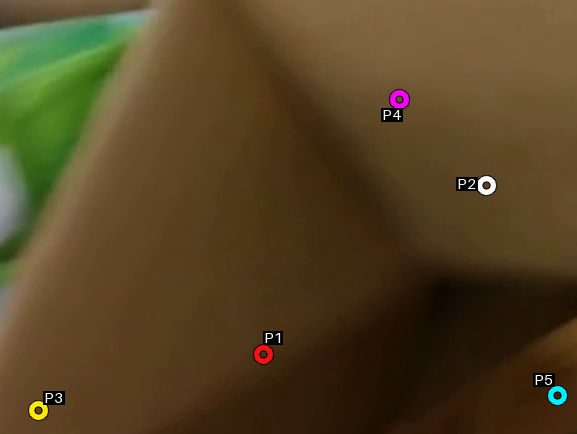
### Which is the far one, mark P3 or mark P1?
mark P1

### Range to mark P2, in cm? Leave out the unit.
31.9

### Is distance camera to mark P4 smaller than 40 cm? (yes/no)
Yes

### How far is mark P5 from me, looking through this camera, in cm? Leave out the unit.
28.4

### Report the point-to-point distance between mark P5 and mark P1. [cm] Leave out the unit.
7.7

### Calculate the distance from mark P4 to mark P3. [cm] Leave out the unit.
12.2

